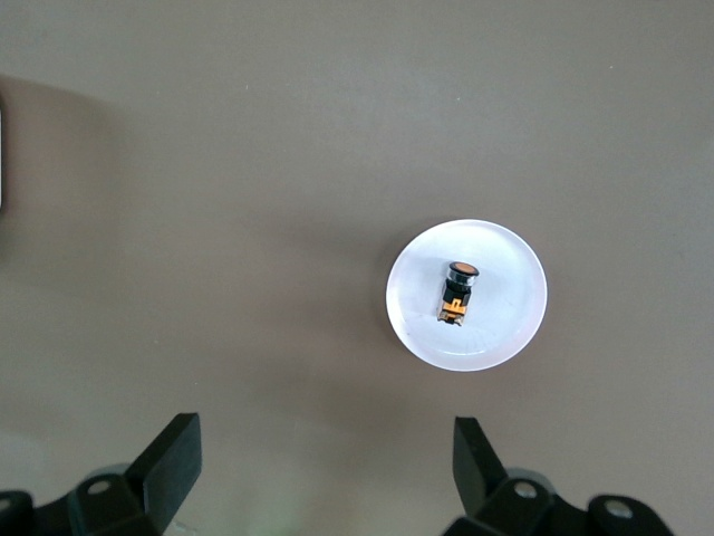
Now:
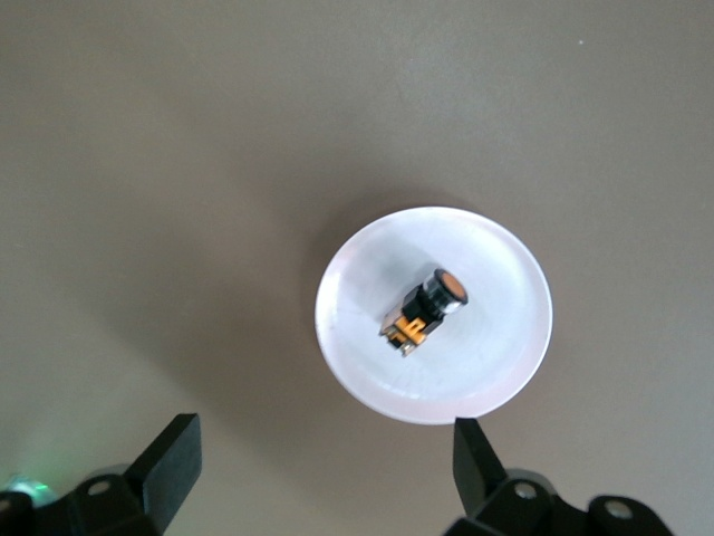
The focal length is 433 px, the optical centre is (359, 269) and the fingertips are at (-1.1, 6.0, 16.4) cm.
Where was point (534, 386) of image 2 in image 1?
[555, 313]
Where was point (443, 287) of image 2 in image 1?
[459, 272]
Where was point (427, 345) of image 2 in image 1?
[471, 313]
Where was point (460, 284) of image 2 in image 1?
[469, 265]
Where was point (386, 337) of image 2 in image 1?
[443, 320]
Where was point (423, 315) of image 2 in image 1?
[457, 294]
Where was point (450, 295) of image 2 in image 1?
[465, 274]
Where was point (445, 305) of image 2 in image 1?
[466, 281]
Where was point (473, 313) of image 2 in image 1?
[489, 277]
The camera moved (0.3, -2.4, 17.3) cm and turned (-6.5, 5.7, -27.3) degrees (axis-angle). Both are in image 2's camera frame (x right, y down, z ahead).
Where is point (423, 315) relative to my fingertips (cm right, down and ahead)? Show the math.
Same point in image 1: (457, 294)
Lens distortion: small
Corrected for the turn = (457, 294) rotated by (6.5, -5.7, 27.3) degrees = (403, 278)
Parallax in y = 278 − 315 = -37 px
Pixels from centre = 278 − 269 = 9 px
Depth = (focal length × move down − pixels from centre × move ahead) ÷ parallax = (433 × (-2.4) − 9 × 17.3) ÷ (-37) = (-1039.2 − 155.7) ÷ (-37) = -1194.9 ÷ (-37) = 32.3 cm
Right of the camera = (x − centre x) × depth ÷ focal length = (423 − 359) × 32.3 ÷ 433 = 4.8 cm
Down from the camera = (y − centre y) × depth ÷ focal length = (315 − 269) × 32.3 ÷ 433 = 3.4 cm
From the fingertips = (right, down, depth) − fingertips = (4.8, 3.4, 32.3) − (-1.1, 6.0, 16.4) = (5.9, -2.6, 15.9) cm
Between the fingers? no
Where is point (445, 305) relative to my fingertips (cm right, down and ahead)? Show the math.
Same point in image 1: (466, 281)
Lens distortion: small
Corrected for the turn = (466, 281) rotated by (6.5, -5.7, 27.3) degrees = (417, 271)
Parallax in y = 271 − 305 = -34 px
Pixels from centre = 271 − 269 = 2 px
Depth = (focal length × move down − pixels from centre × move ahead) ÷ parallax = (433 × (-2.4) − 2 × 17.3) ÷ (-34) = (-1039.2 − 34.6) ÷ (-34) = -1073.8 ÷ (-34) = 31.6 cm
Right of the camera = (x − centre x) × depth ÷ focal length = (445 − 359) × 31.6 ÷ 433 = 6.3 cm
Down from the camera = (y − centre y) × depth ÷ focal length = (305 − 269) × 31.6 ÷ 433 = 2.6 cm
From the fingertips = (right, down, depth) − fingertips = (6.3, 2.6, 31.6) − (-1.1, 6.0, 16.4) = (7.4, -3.4, 15.2) cm
Between the fingers? no
